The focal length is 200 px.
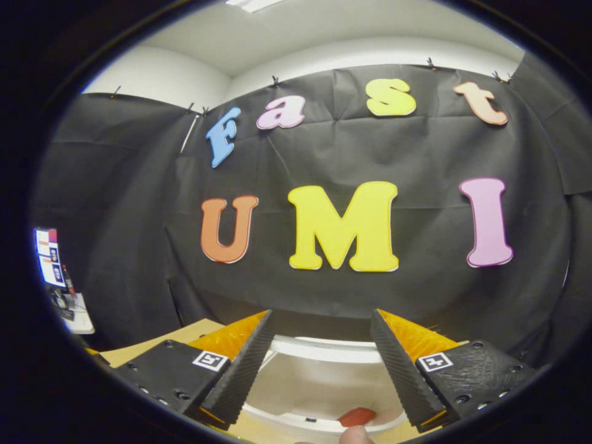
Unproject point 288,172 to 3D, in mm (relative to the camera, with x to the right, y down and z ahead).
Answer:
(-28, -190, 656)

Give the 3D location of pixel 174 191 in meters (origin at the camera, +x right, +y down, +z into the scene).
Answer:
(-0.651, -0.184, 0.886)

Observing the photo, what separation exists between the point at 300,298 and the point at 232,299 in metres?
0.30

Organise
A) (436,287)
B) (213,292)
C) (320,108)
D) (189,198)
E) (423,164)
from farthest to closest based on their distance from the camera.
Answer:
(189,198), (213,292), (320,108), (423,164), (436,287)

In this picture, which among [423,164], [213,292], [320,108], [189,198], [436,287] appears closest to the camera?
[436,287]

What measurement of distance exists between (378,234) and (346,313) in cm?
29.8

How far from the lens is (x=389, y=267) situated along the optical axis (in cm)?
48.7

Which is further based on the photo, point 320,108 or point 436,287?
point 320,108

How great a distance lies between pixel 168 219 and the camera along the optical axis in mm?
861

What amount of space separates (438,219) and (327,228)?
32.9 centimetres

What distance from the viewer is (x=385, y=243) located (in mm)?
498

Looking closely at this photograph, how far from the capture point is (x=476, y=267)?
354mm

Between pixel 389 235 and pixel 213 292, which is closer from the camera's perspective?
pixel 389 235

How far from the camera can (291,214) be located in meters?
0.64

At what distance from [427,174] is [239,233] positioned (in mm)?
673

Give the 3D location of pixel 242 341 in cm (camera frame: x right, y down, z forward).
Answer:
(-3.7, 8.4, 9.9)

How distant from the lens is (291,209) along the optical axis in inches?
25.19

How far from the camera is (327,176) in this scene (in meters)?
0.59

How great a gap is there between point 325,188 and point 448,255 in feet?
1.41

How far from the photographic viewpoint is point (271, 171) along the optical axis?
696mm

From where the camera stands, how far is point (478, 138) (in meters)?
0.37

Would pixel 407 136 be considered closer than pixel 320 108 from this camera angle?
Yes

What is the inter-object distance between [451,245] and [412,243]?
117mm
